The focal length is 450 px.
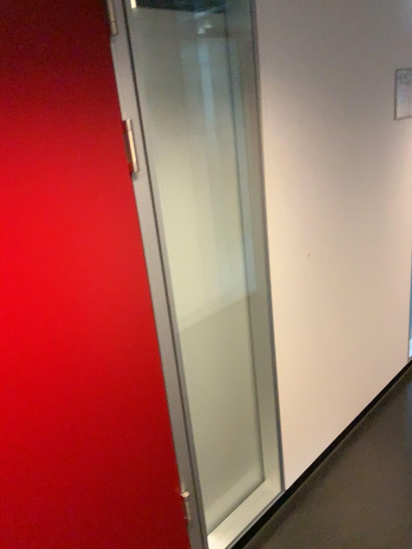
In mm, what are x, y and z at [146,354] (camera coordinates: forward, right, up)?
(1258, -164, -236)

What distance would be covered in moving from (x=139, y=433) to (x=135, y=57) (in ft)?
3.24

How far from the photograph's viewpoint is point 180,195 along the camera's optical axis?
139 cm

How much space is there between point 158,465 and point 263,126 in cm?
110

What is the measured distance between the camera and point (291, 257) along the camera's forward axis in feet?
5.56

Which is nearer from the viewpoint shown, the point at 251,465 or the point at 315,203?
the point at 315,203

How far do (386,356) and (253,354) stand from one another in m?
1.08

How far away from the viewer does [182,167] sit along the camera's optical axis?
54.2 inches

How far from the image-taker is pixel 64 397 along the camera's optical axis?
1.09 m

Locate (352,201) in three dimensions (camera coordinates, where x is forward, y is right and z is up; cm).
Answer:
(195, 63, 29)

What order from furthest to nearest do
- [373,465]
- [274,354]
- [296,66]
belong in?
[373,465] > [274,354] > [296,66]

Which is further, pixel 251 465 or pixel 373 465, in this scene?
pixel 373 465

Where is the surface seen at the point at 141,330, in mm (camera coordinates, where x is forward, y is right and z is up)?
(1236, -172, -168)

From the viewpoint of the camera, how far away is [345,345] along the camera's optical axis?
213cm

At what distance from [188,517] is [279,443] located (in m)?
0.53

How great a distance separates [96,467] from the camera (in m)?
1.19

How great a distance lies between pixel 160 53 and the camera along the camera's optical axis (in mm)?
1218

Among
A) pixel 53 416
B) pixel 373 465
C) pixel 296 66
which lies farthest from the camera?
pixel 373 465

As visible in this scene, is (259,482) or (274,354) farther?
(259,482)

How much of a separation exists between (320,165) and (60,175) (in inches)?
42.1

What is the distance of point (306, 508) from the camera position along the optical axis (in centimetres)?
192

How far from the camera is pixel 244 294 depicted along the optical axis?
1.68 metres

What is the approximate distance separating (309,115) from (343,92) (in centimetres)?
25
